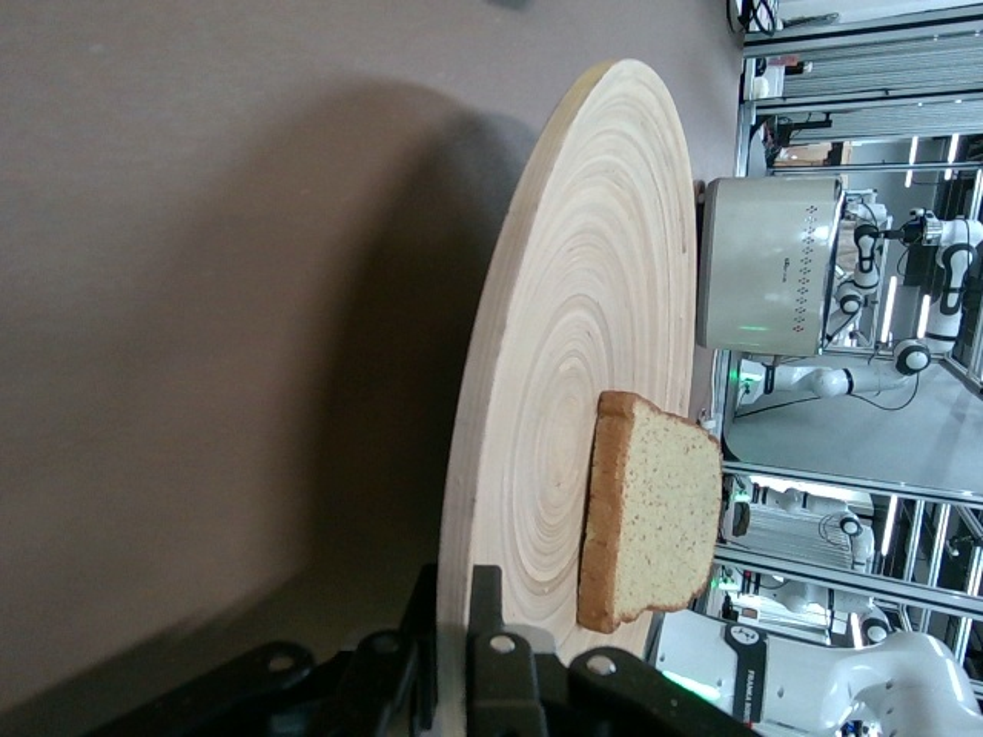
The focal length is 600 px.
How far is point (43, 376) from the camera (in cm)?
9.8
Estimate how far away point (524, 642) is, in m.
0.12
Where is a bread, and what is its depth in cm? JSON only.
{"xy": [653, 528], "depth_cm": 30.4}
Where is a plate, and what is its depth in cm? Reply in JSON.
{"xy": [567, 386], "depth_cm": 24.1}
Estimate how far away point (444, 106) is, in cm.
20.2
